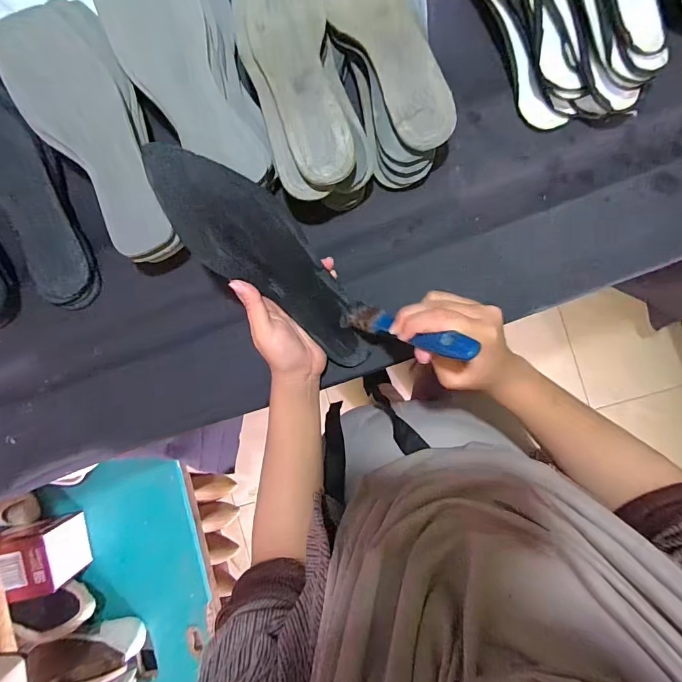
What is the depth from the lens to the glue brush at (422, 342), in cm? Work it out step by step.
Edge pixels: (345, 312), (478, 353)
Physical size across the line of sight ≈ 11.8 cm
Size in the image = √((478 - 345)² + (353 - 312)²) = 139 px
Focal length ≈ 390 px
Depth = focal length × physical size / size in the image = 390 × 11.8 / 139 = 33.1 cm
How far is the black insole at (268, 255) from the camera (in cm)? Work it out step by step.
Edge pixels: (148, 179), (366, 342)
Physical size across the line of sight ≈ 24.6 cm
Size in the image = √((366 - 148)² + (342 - 179)²) = 272 px
Depth = focal length × physical size / size in the image = 390 × 24.6 / 272 = 35.3 cm
